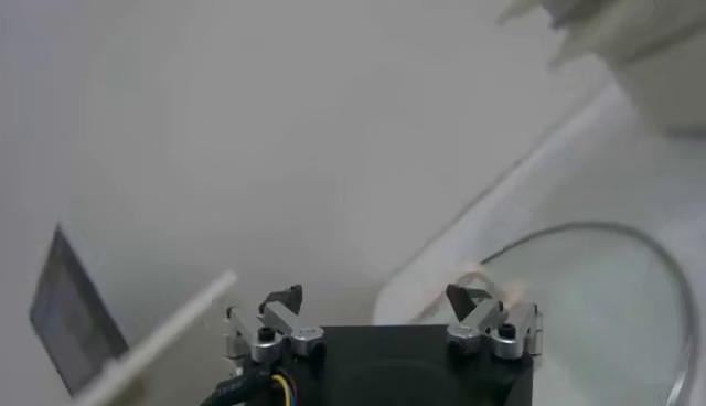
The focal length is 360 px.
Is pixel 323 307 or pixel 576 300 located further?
pixel 323 307

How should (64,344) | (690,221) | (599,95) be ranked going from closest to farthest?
(690,221), (599,95), (64,344)

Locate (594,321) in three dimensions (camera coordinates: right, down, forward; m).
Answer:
(0.157, 0.076, 0.238)

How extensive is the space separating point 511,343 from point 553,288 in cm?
17.8

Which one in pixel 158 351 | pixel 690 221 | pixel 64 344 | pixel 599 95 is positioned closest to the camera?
pixel 690 221

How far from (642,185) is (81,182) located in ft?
2.918

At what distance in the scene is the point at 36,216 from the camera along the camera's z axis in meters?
0.736

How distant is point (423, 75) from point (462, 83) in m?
0.068

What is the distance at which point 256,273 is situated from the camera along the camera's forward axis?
0.716 metres

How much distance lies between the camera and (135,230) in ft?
2.374

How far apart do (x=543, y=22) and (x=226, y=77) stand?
54.2 cm

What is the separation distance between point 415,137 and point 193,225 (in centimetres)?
45.7

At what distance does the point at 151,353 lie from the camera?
1.183ft

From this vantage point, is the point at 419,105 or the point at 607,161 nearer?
the point at 607,161

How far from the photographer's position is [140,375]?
1.306 ft

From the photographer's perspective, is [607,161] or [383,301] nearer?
[607,161]

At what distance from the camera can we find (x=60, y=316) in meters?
0.671

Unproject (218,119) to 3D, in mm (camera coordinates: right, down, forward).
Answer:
(-252, -159, 662)

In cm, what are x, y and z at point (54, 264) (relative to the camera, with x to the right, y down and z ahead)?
(-56.5, 10.8, 67.1)

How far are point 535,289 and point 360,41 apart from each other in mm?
486

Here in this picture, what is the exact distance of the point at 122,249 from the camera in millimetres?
736

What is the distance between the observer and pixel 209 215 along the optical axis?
2.303ft

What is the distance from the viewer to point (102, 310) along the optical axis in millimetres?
555
